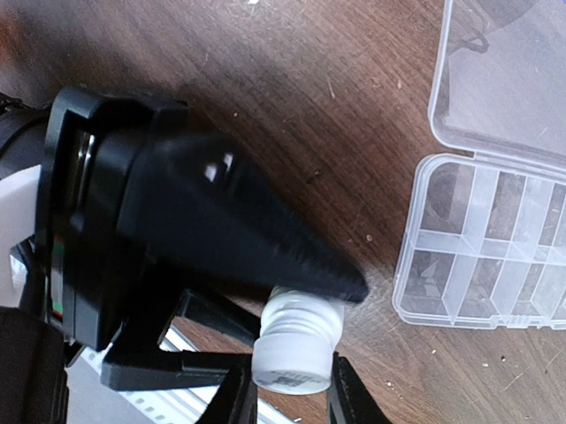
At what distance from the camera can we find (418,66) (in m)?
0.095

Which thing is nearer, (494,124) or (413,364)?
(494,124)

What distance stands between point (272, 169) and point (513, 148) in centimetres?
9.8

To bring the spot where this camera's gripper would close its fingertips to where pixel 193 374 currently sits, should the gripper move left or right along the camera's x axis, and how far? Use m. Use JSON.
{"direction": "left", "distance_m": 0.034}

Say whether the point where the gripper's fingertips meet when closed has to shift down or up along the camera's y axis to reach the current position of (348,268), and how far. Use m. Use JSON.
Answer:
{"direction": "up", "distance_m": 0.034}

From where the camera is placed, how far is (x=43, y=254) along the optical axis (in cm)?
6.9

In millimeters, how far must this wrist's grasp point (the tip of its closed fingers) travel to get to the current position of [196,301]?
55

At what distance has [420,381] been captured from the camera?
5.28 inches

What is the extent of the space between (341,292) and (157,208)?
0.198 feet

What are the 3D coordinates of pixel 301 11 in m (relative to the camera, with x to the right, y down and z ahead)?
(0.005, -0.076, 0.097)

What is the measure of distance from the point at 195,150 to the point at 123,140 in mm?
23

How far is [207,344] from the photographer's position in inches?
6.14

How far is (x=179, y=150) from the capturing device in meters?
0.070

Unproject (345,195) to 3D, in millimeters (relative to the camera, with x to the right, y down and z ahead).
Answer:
(22, -6, 115)

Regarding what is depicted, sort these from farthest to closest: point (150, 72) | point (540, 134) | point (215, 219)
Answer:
1. point (150, 72)
2. point (540, 134)
3. point (215, 219)

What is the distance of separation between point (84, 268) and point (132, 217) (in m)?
0.024

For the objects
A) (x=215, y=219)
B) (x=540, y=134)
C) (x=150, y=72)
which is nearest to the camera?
(x=215, y=219)

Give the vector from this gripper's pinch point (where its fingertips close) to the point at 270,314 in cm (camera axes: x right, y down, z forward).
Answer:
(-0.7, -2.0, 0.2)

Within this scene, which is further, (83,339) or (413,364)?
(413,364)

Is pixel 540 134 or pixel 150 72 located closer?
pixel 540 134

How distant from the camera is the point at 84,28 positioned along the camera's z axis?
117 mm

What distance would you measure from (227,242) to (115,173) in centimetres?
3.1

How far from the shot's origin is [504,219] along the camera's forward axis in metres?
0.101

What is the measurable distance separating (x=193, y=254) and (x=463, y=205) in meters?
0.099

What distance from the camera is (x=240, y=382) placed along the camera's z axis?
76mm

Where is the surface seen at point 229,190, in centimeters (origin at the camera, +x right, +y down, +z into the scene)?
(-2.1, -0.7, 10.6)

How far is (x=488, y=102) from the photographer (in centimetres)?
9.2
